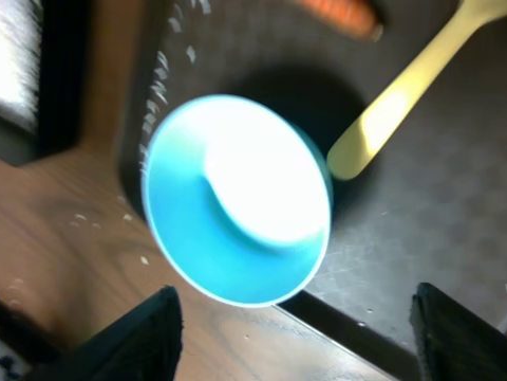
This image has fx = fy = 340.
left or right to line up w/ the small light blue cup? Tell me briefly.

Left!

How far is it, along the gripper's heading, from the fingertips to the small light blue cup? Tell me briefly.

10.7 centimeters along the approach axis.

